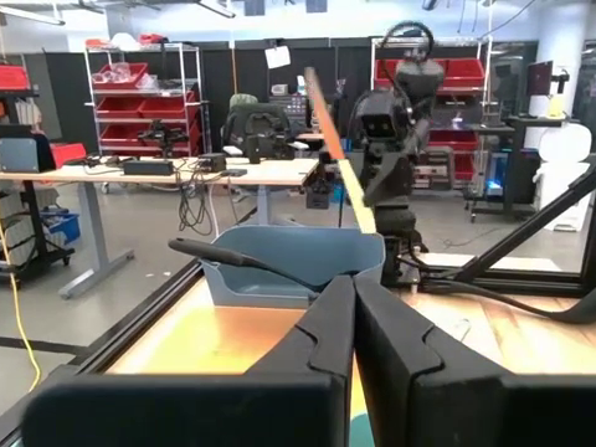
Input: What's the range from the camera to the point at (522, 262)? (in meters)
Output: 0.79
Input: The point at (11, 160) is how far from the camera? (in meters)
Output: 2.29
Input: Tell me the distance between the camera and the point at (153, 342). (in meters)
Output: 0.58
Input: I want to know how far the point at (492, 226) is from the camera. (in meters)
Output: 3.30
